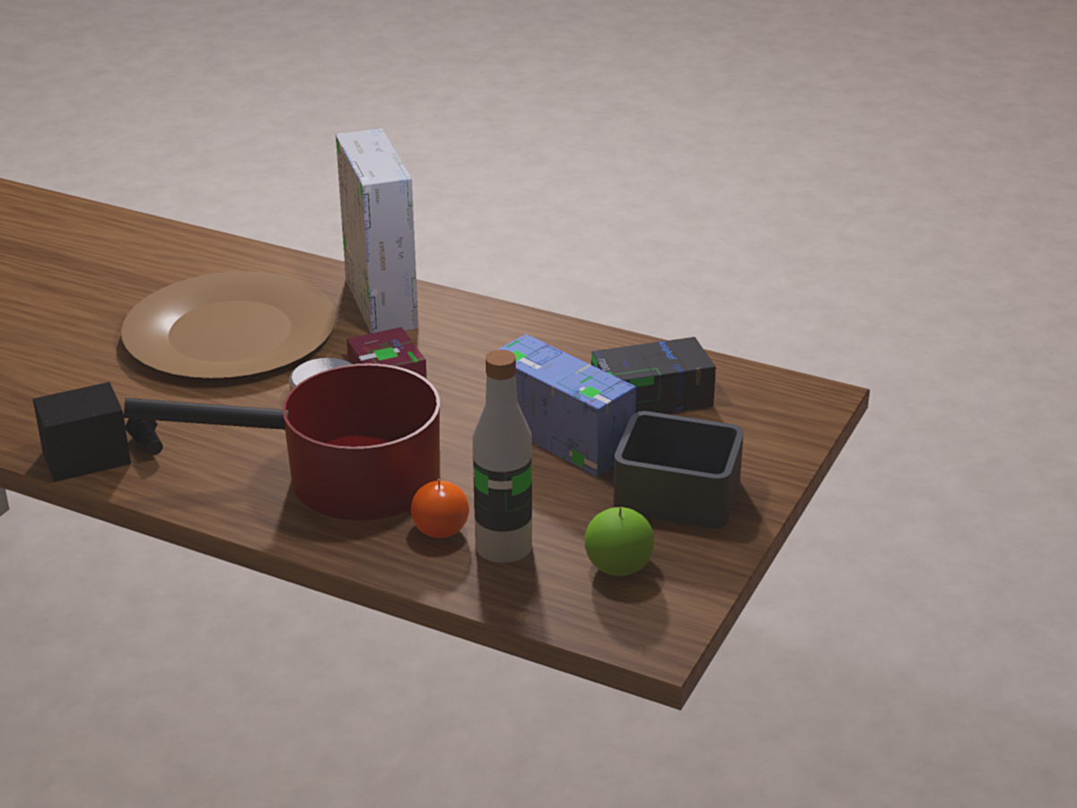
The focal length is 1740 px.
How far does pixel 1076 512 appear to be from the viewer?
2994mm

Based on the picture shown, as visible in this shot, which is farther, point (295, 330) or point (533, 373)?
point (295, 330)

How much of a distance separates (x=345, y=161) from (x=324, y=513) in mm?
511

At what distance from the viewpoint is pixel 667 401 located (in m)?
2.038

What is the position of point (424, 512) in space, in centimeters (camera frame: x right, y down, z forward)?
(-11.8, 11.3, 181.3)

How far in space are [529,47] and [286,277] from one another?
8.780 feet

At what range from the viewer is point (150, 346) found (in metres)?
2.158

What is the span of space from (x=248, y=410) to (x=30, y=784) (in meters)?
0.887

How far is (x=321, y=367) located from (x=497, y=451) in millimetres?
408

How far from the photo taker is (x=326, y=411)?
1.971m

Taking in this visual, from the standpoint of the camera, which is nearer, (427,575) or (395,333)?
(427,575)

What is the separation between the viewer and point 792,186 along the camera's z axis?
407.7 centimetres

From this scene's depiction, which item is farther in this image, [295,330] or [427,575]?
[295,330]

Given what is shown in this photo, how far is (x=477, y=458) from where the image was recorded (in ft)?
5.757

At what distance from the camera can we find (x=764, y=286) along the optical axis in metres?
3.669

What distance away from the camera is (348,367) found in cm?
195.7

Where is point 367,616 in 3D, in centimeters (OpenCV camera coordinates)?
(-27.1, 33.7, 276.4)
